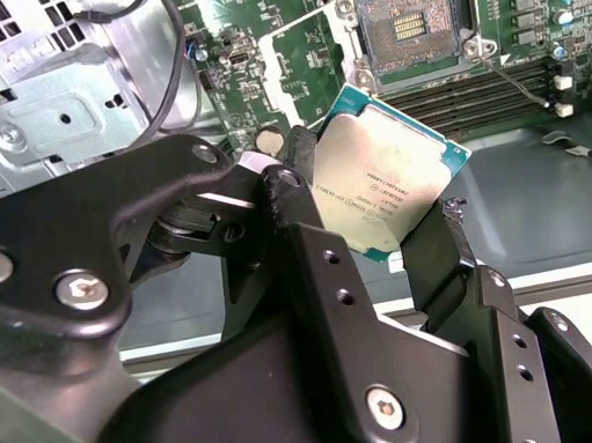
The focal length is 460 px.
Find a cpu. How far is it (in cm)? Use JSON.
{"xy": [386, 191], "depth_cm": 14.5}
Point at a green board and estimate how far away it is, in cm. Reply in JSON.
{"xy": [306, 5], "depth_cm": 28.2}
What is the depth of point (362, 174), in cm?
14.3
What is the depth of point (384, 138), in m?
0.138
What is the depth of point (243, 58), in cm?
30.0
